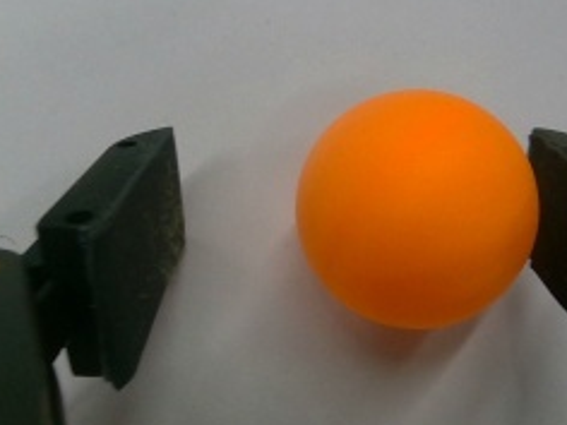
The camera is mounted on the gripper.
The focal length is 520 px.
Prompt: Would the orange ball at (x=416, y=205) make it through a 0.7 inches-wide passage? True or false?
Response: false

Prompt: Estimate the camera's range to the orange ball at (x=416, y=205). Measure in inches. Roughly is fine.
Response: Looks like 3 inches.

